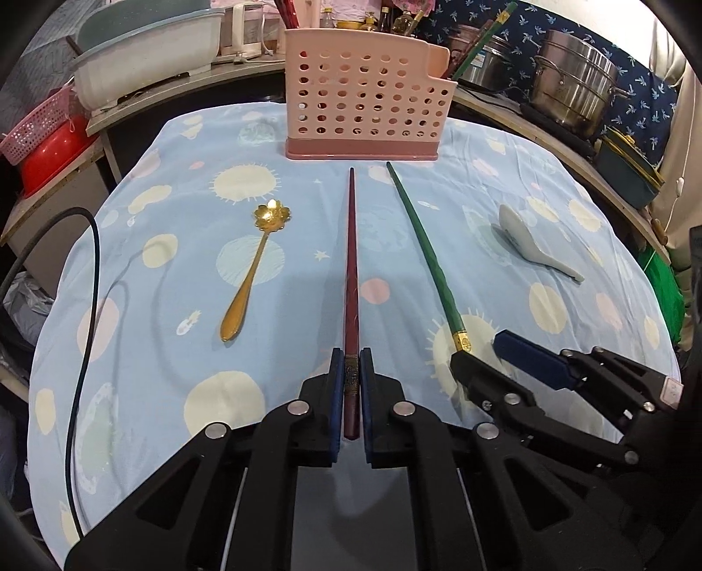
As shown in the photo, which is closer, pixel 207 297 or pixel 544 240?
pixel 207 297

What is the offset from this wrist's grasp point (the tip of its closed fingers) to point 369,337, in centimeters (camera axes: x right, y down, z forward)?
(1.0, -0.5, 1.9)

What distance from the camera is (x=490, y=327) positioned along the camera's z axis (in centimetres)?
16.1

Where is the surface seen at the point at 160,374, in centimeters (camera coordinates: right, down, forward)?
(-10.7, 5.0, 11.8)

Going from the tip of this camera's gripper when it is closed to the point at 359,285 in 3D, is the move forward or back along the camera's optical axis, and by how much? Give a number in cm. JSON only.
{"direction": "forward", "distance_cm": 4.1}

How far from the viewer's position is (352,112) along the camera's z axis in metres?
0.233

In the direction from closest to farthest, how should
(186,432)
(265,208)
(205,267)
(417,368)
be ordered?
(186,432) < (417,368) < (205,267) < (265,208)

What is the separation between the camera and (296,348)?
0.142 meters

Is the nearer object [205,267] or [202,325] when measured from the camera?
[202,325]

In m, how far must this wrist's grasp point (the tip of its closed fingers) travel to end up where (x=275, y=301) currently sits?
0.059

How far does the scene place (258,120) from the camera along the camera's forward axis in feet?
0.991

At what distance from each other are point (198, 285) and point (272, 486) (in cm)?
14.6

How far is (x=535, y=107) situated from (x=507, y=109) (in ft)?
0.350

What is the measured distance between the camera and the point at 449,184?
0.261 metres

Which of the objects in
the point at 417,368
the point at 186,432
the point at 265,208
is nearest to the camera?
the point at 186,432

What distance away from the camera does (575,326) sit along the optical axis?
167 mm

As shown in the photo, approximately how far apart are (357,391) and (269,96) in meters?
0.857

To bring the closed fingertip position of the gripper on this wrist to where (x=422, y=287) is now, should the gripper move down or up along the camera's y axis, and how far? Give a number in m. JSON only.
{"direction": "up", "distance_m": 0.033}

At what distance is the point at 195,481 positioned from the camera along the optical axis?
4.5 centimetres

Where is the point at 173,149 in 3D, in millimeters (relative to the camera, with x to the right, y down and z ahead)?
(-230, -176, 261)

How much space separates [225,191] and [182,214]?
45mm

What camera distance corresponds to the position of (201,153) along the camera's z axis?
10.38 inches

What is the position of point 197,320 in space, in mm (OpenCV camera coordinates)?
(-92, 21, 143)

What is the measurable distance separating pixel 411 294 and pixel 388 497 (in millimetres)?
121

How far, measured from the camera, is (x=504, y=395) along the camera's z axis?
9.0 centimetres

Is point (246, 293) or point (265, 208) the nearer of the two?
point (246, 293)

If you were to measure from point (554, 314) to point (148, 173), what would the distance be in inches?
17.56
